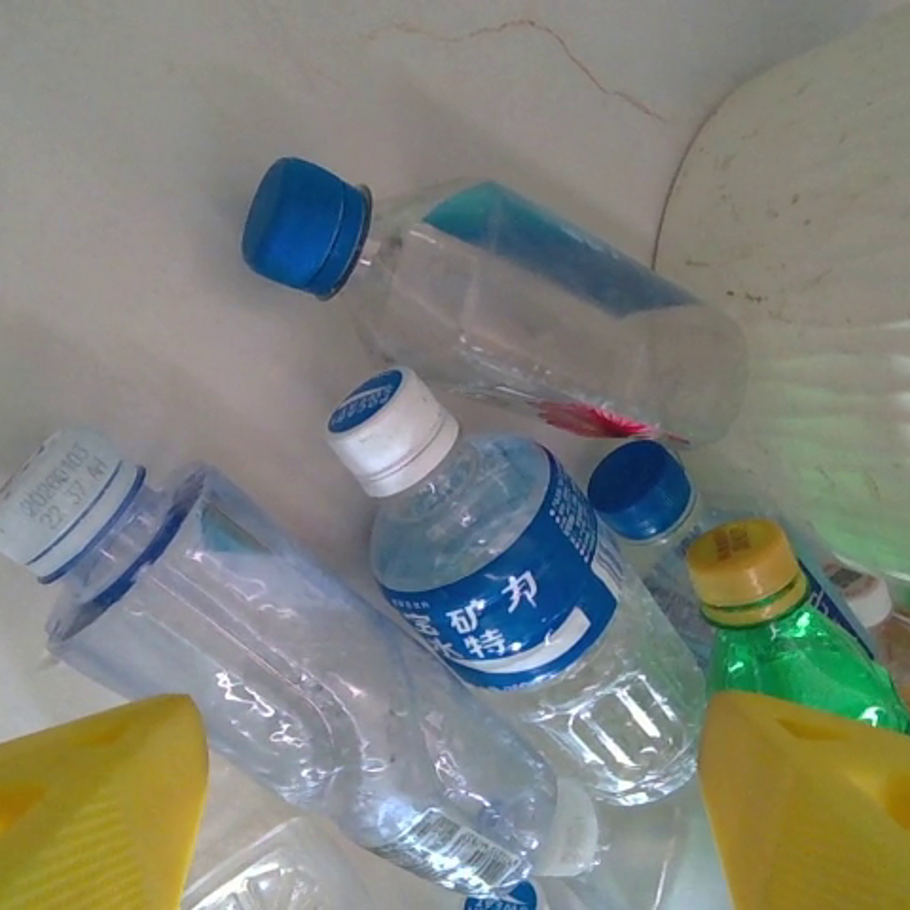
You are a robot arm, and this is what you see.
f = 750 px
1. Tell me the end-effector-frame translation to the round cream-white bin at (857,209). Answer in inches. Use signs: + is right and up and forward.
+4.8, +1.7, +6.3
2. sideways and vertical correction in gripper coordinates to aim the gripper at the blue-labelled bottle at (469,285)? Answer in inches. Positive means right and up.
+0.2, +1.1
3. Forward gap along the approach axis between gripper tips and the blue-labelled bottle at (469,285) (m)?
0.119
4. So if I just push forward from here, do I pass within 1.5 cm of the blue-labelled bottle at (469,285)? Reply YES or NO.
NO
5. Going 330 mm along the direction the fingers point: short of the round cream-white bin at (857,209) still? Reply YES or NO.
NO
